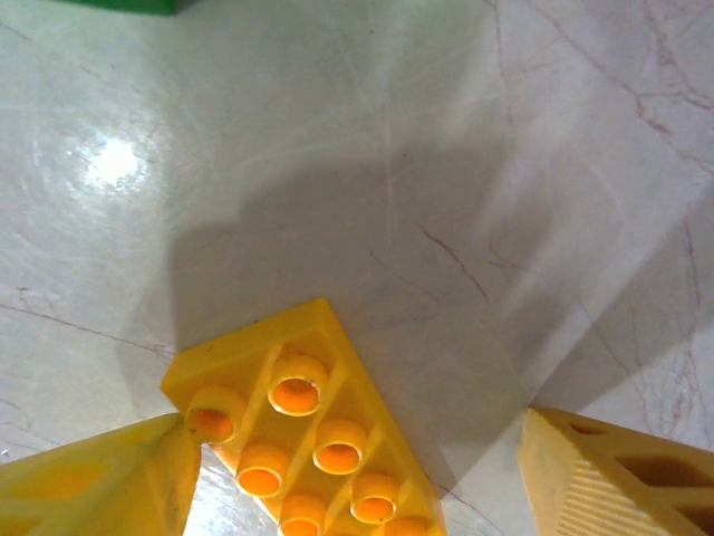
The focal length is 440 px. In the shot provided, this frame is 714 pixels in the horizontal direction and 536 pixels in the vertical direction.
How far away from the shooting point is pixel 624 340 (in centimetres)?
8.2

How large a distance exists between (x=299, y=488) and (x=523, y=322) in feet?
0.177

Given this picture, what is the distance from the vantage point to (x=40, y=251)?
73 millimetres

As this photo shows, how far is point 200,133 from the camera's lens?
2.53 inches

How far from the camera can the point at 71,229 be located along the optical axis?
7.1 centimetres

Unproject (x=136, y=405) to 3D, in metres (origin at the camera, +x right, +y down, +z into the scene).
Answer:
(-0.044, 0.028, 0.090)

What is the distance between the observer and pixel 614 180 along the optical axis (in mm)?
67

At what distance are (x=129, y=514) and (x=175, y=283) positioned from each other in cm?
3.6

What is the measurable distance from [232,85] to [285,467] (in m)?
0.065

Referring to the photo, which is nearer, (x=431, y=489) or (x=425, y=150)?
(x=425, y=150)

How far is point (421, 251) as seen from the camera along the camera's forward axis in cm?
7.3

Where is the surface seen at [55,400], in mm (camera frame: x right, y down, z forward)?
(-61, 27, 89)

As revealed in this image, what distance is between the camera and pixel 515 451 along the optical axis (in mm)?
96

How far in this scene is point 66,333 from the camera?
0.081 meters

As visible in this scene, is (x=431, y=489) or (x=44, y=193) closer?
(x=44, y=193)

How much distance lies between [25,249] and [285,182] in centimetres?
4.6
